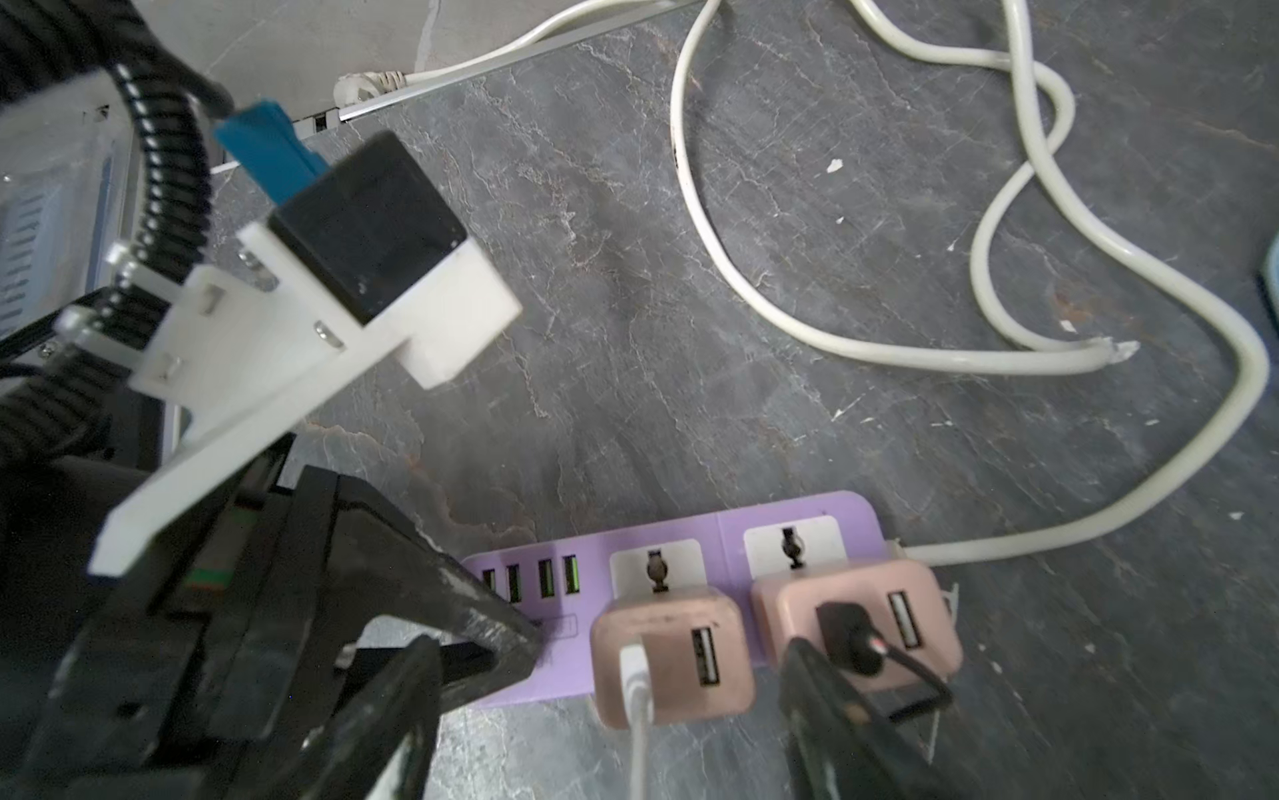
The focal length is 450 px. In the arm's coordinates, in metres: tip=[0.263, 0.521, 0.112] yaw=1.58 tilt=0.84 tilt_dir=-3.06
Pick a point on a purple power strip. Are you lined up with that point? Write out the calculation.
Purple power strip: at (561, 676)
Going straight down, the gripper lands at: (624, 646)
Gap right in the picture ≈ -0.025 m
Gap up in the picture ≈ -0.014 m
Picture right, in the arm's axes = (cos(yaw), sin(yaw)) = (cos(1.58), sin(1.58)) = (-0.009, 1.000)
Picture up, in the arm's axes = (-sin(yaw), cos(yaw)) = (-1.000, -0.009)
Move = gap right × picture right + gap up × picture up = -0.025 × (-0.009, 1.000) + (-0.014) × (-1.000, -0.009) = (0.014, -0.025) m
Goal = tip + move = (0.263, 0.521) + (0.014, -0.025) = (0.277, 0.496) m
Distance to move = √(0.014² + (-0.025)²) = 0.029 m
Lined up (within 0.02 m)? 0.029 ≥ 0.02, so no
